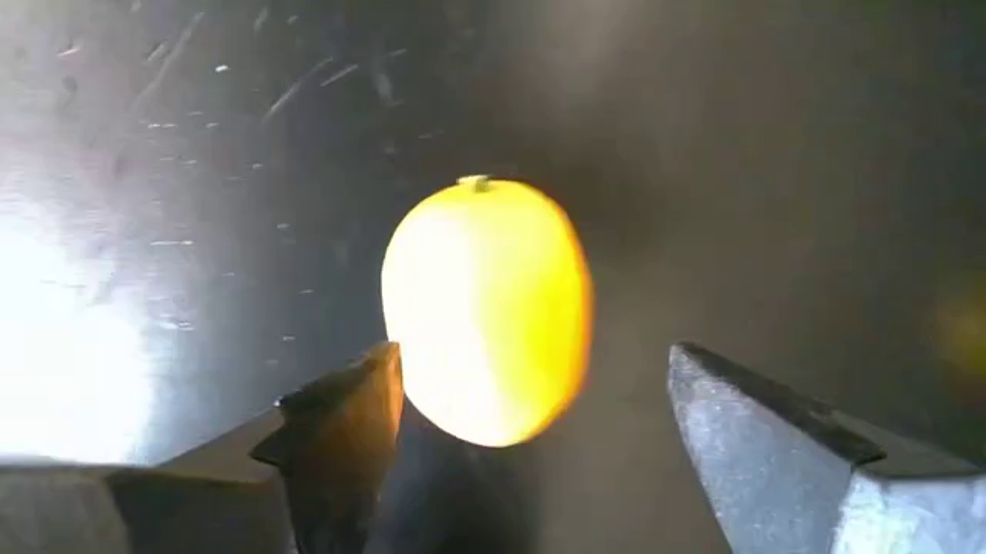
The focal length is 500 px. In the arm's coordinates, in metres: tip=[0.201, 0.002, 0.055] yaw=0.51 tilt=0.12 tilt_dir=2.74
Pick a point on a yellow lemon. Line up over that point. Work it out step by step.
Yellow lemon: pixel (484, 277)
Where the gripper would land: (542, 352)
Gap right in the picture ≈ -0.013 m
Gap up in the picture ≈ 0.018 m
Picture right, in the arm's axes = (cos(yaw), sin(yaw)) = (cos(0.51), sin(0.51)) = (0.873, 0.488)
Picture up, in the arm's axes = (-sin(yaw), cos(yaw)) = (-0.488, 0.873)
Move = gap right · picture right + gap up · picture up = -0.013 · (0.873, 0.488) + 0.018 · (-0.488, 0.873) = (-0.020, 0.009) m
New position = tip + move = (0.201, 0.002) + (-0.020, 0.009) = (0.181, 0.011) m
Distance to move = √((-0.020)² + 0.009²) = 0.022 m
Already lined up (within 0.02 m)? 0.022 ≥ 0.02, so no
